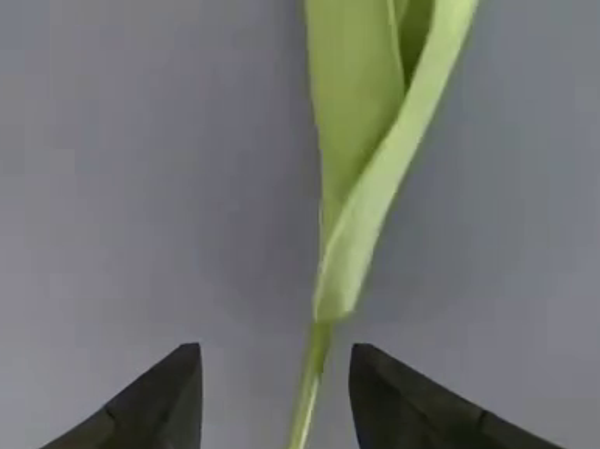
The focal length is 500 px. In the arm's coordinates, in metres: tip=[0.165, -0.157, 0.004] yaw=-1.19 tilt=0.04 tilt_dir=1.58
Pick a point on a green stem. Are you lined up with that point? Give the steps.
Green stem: pixel (305, 407)
Where the gripper would land: (277, 339)
Gap right in the image ≈ 0.008 m
Gap up in the image ≈ -0.020 m
Image right, in the arm's axes = (cos(yaw), sin(yaw)) = (cos(-1.19), sin(-1.19)) = (0.372, -0.928)
Image up, in the arm's axes = (-sin(yaw), cos(yaw)) = (0.928, 0.372)
Move = gap right × image right + gap up × image up = 0.008 × (0.372, -0.928) + (-0.020) × (0.928, 0.372) = (-0.016, -0.015) m
Goal = tip + move = (0.165, -0.157) + (-0.016, -0.015) = (0.149, -0.172) m
Length of the move = √((-0.016)² + (-0.015)²) = 0.022 m
Lined up (within 0.02 m)? 0.022 ≥ 0.02, so no
